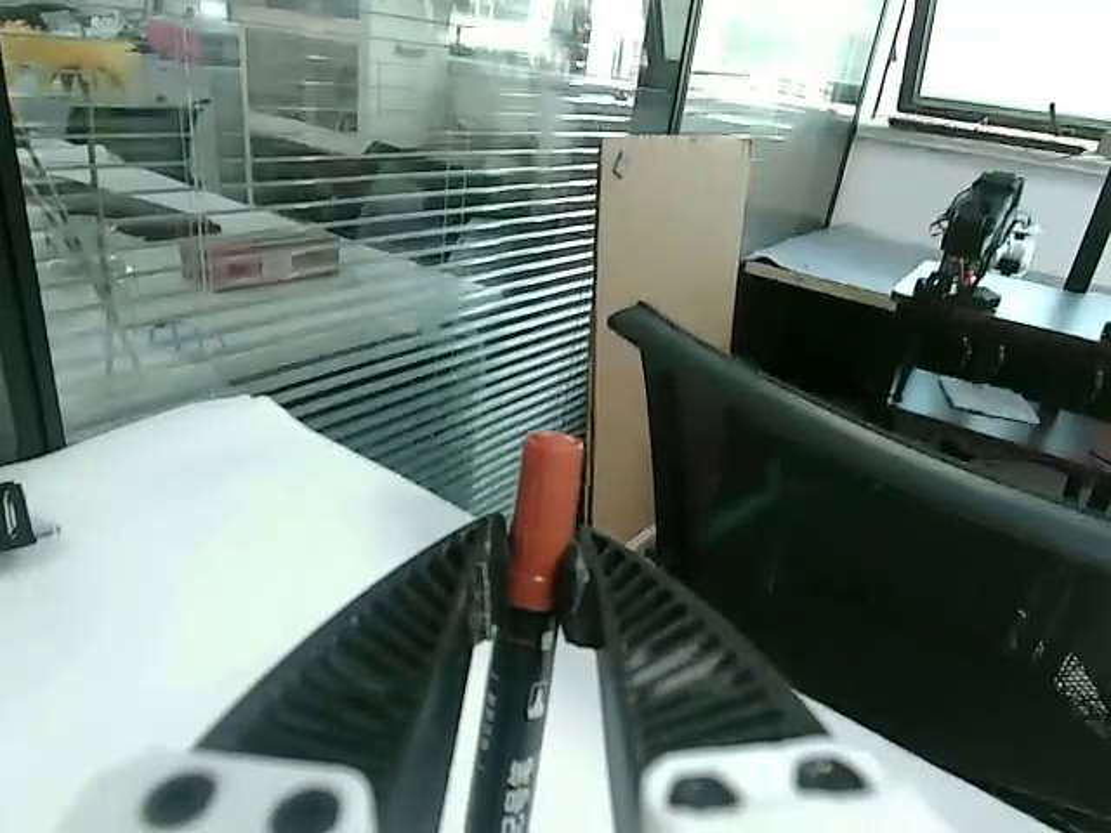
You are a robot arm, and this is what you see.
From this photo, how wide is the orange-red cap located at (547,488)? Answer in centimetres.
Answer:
1.0 centimetres
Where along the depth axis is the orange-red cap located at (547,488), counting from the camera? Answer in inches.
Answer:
5.2 inches
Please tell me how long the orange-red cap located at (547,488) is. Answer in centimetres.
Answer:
3.1 centimetres
